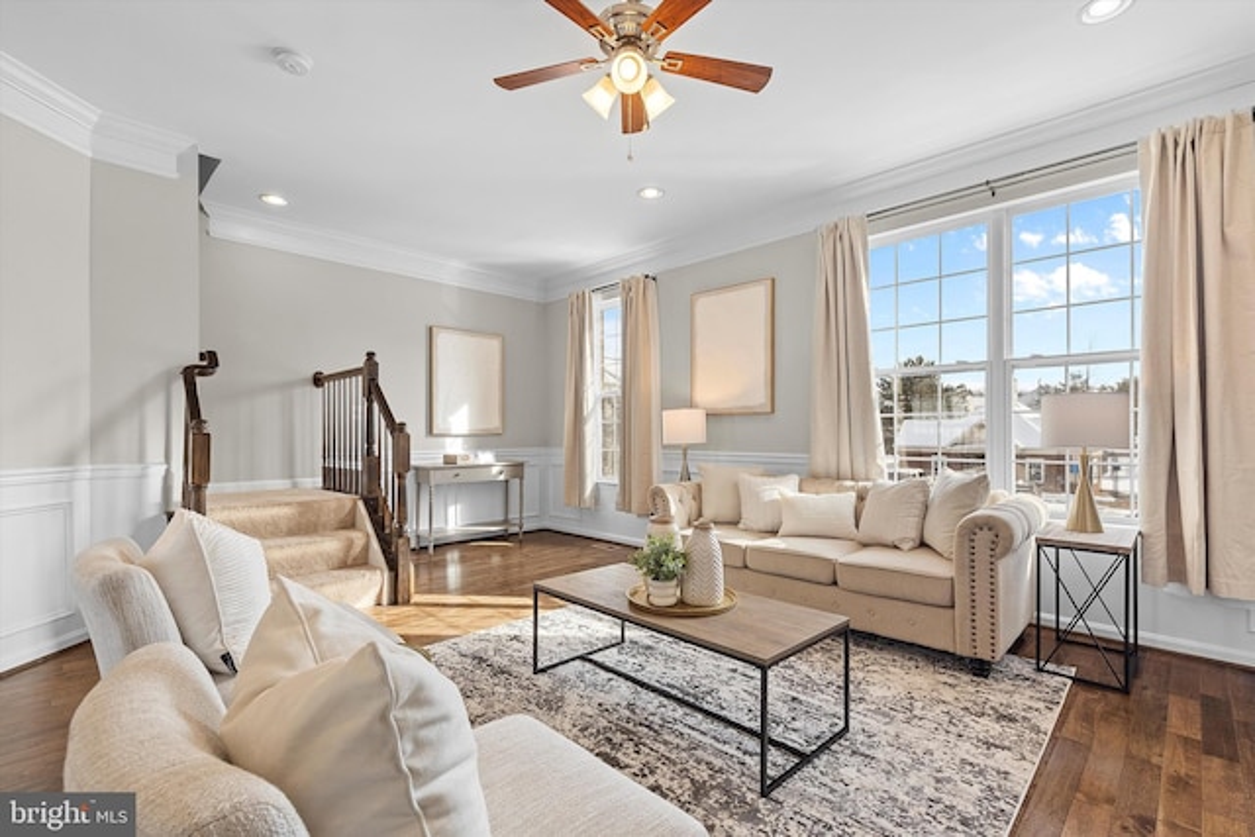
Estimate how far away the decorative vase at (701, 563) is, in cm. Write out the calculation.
Edge pixels: (703, 519), (703, 607)
True size ≈ 34.7 cm
Size in pixels = 607 − 519 = 88 px
Focal length ≈ 580 px
Depth = focal length × true size ÷ size in pixels = 580 × 34.7 ÷ 88 = 228.7 cm
